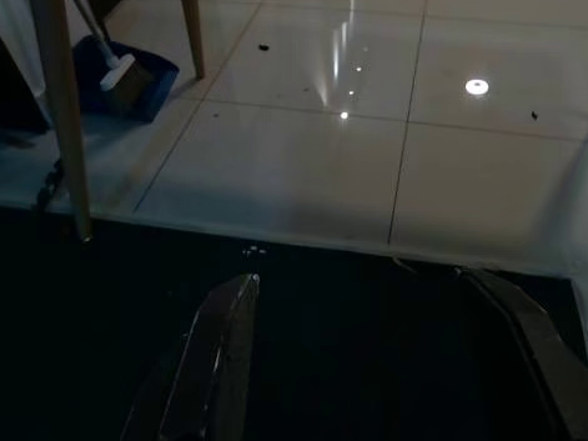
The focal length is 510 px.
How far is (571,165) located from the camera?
1.12 meters

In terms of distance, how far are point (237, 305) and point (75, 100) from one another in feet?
3.04

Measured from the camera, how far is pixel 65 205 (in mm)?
1190

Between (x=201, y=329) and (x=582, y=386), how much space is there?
59mm

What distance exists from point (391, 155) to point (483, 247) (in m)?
0.33

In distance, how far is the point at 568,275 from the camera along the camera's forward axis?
939mm

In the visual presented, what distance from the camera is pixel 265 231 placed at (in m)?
1.08

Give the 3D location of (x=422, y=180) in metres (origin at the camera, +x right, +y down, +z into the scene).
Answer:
(0.289, -0.091, 1.139)

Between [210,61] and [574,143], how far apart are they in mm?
1033

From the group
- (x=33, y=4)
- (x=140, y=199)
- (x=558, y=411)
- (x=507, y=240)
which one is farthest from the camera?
(x=140, y=199)

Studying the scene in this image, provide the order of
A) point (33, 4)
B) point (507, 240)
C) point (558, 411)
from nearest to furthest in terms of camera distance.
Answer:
point (558, 411)
point (33, 4)
point (507, 240)

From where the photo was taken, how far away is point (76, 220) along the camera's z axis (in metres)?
1.09

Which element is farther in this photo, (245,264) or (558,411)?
(245,264)

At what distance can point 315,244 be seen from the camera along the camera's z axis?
41.17 inches

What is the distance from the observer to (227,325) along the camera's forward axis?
0.286ft

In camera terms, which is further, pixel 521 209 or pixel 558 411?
pixel 521 209

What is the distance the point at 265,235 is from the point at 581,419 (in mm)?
1012

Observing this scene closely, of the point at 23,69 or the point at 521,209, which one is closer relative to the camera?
the point at 521,209

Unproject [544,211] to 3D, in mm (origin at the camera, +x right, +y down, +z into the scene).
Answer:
(525, -19, 1046)

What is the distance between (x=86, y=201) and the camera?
3.487ft

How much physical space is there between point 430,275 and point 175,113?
0.82 meters

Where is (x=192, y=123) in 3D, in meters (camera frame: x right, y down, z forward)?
(-0.266, -0.258, 1.362)

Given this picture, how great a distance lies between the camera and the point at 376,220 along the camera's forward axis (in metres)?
1.08
